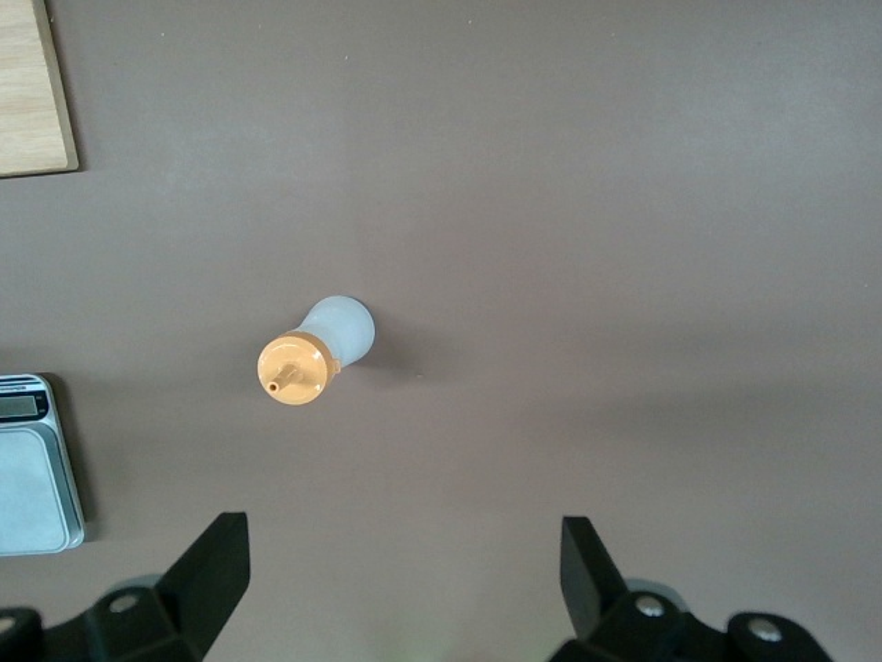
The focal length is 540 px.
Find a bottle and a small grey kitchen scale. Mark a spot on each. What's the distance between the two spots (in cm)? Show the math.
Bottle: at (298, 364), depth: about 39.1 cm
Small grey kitchen scale: at (42, 516), depth: about 56.8 cm
Gap across the image: about 36.9 cm
Depth gap = 56.8 - 39.1 = 17.7 cm
Total distance = sqrt(gap across the image^2 + depth gap^2) = sqrt(36.9^2 + 17.7^2) = 40.9 cm
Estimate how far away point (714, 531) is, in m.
0.578
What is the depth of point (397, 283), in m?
0.535
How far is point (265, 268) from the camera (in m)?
0.538
